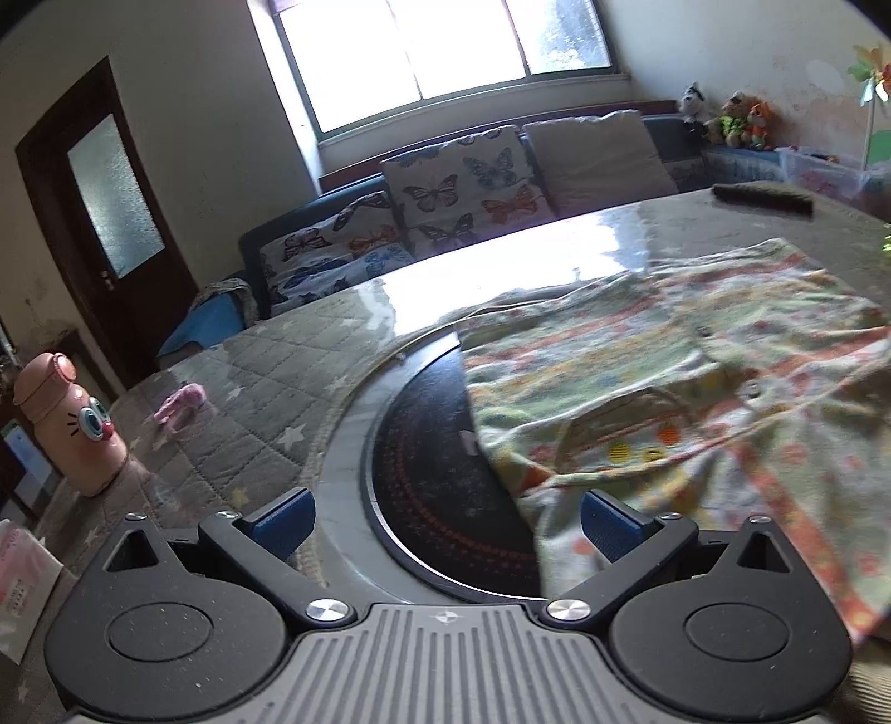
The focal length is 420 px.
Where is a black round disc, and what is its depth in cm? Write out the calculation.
Pixel: (434, 468)
Edges: (383, 517), (494, 473)
Size in pixels = √((494 - 383)² + (517 - 473)²) = 119 px
Real size ≈ 6.3 cm
Depth = focal length × real size / size in pixels = 420 × 6.3 / 119 = 22.2 cm
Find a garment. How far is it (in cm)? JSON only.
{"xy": [668, 390], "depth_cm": 20.4}
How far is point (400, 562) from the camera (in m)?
0.18
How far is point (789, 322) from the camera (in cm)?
21.1
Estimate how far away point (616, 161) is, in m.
1.49
